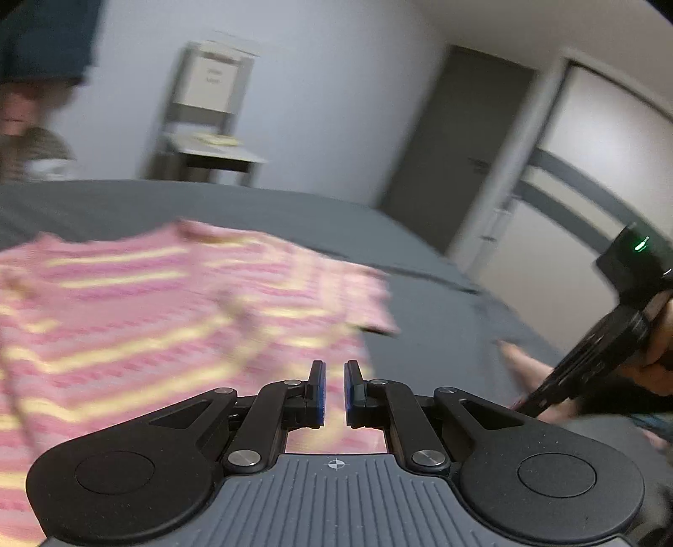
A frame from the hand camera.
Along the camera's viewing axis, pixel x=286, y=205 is 68.8 cm out.
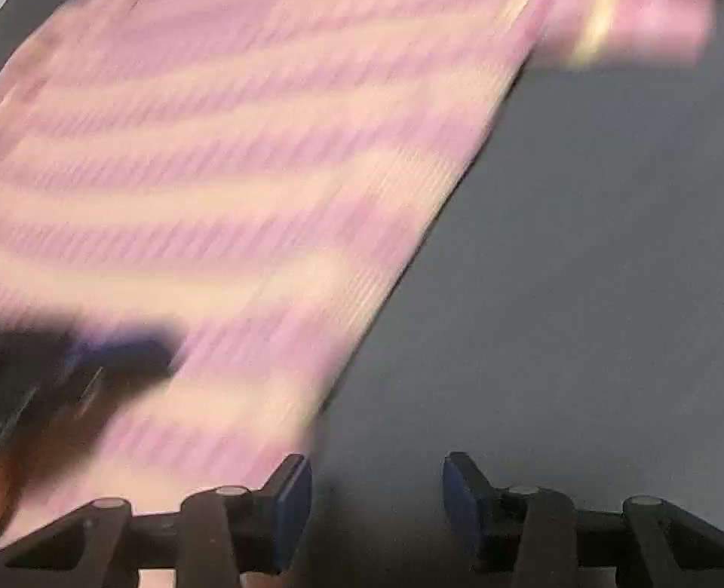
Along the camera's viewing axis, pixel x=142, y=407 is 24.4 cm out.
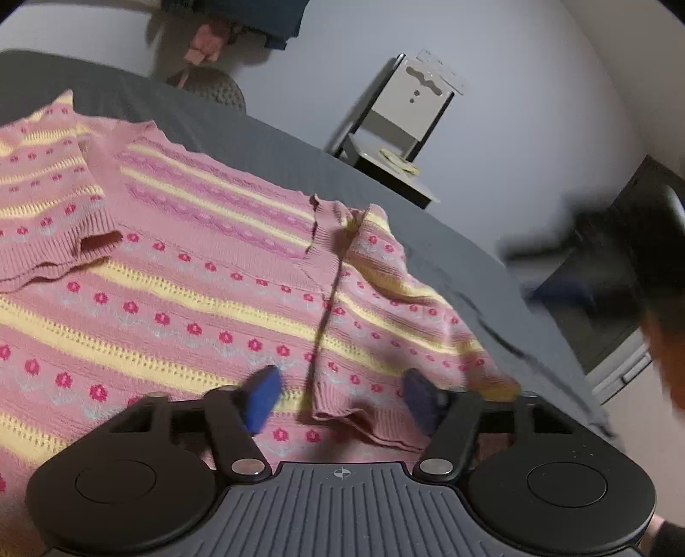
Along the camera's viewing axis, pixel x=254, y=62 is 124.2 cm out.
